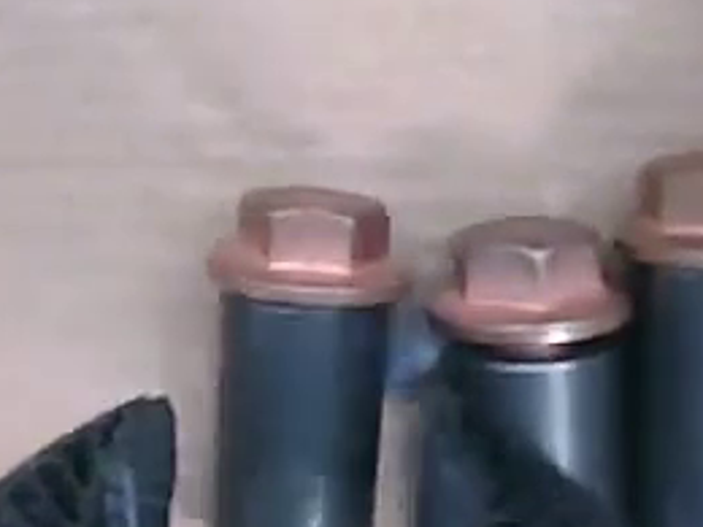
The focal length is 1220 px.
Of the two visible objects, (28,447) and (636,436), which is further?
(28,447)

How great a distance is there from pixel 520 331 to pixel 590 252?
0.035ft

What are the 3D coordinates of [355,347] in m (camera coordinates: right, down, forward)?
(0.000, 0.009, 0.125)

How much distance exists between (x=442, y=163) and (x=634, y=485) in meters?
0.040

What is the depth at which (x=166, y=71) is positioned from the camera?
143 mm

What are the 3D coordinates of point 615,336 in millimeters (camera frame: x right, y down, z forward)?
(26, 7, 122)

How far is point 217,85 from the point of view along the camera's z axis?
0.143m

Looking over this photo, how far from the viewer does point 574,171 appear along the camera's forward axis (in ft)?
0.443

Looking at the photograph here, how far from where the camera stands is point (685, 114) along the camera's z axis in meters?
0.133

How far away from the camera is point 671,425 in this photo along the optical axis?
123 millimetres

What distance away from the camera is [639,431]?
12.6cm

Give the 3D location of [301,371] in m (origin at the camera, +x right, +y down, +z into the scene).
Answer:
(-0.005, 0.011, 0.125)

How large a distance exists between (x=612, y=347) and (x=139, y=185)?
6.0cm

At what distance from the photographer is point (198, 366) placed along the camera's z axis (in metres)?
0.149

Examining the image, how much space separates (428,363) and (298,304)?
0.068 feet

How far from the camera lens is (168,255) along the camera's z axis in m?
0.147

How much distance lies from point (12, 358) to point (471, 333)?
2.42 inches

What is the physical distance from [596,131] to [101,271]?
0.061 metres

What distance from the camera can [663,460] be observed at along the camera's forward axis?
124mm
